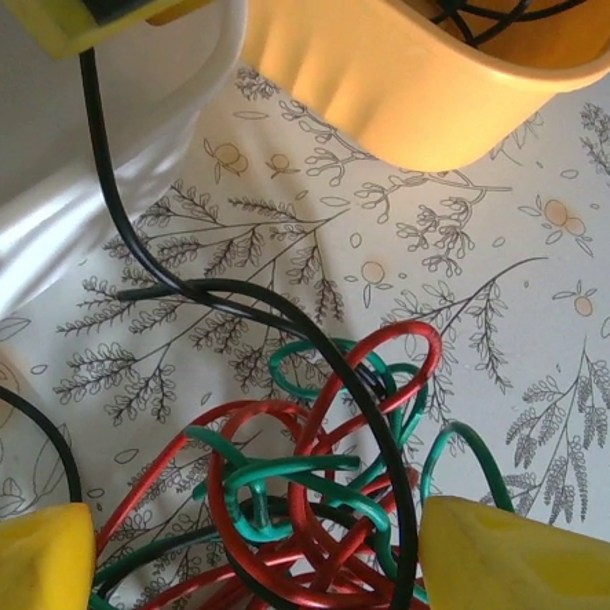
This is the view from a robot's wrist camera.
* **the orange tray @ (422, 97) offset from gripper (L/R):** right by 5.1 centimeters
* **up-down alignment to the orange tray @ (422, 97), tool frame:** up by 6.5 centimeters
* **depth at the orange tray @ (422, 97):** 16.3 centimeters
